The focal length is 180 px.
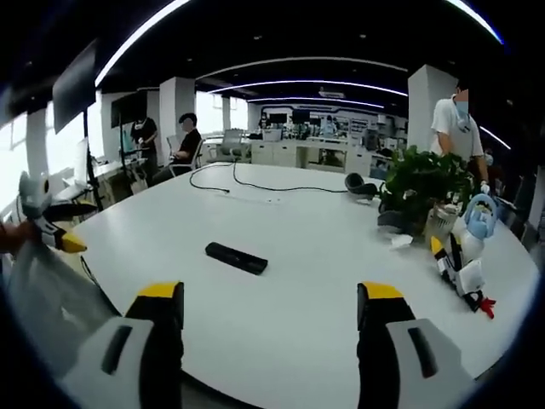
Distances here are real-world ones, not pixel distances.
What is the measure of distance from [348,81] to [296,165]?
9.779 ft

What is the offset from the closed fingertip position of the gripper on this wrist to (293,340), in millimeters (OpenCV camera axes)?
(23, 150, 84)

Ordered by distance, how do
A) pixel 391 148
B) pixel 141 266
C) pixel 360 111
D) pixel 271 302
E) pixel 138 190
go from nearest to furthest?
pixel 271 302 → pixel 141 266 → pixel 138 190 → pixel 391 148 → pixel 360 111

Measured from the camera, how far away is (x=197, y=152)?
7.166ft

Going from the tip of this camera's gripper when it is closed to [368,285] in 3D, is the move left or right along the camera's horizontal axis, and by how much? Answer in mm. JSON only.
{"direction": "right", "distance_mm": 50}

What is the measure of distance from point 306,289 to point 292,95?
632.5cm

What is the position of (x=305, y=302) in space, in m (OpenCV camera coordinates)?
(0.061, 0.174, 0.281)

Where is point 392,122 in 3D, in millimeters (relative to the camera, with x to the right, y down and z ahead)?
(3355, -2266, 3748)

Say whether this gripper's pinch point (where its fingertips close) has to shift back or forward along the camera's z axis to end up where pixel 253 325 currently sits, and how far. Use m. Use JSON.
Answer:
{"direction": "forward", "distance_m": 0.110}

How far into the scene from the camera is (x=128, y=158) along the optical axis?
1.741 meters

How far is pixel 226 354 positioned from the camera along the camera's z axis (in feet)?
0.611

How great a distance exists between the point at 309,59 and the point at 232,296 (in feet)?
13.417

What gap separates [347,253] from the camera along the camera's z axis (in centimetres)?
39.9

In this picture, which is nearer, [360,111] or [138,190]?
[138,190]

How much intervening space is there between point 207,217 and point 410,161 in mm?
681

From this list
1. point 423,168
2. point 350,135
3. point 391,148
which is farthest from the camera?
point 350,135

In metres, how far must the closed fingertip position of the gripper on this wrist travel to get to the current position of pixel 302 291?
0.212

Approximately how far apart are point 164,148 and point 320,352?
16.251 feet

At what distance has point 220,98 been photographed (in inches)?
207.61

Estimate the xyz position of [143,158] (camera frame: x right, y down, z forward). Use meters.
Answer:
(-1.796, -0.638, 2.009)

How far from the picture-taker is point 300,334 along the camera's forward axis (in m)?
0.221

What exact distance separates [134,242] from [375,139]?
348.6 centimetres

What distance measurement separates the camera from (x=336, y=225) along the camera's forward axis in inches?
20.40

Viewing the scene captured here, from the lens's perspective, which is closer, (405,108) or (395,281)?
(395,281)

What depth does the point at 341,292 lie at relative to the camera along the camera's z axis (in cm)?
29.2

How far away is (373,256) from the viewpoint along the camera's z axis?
1.234ft

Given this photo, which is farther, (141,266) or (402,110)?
(402,110)
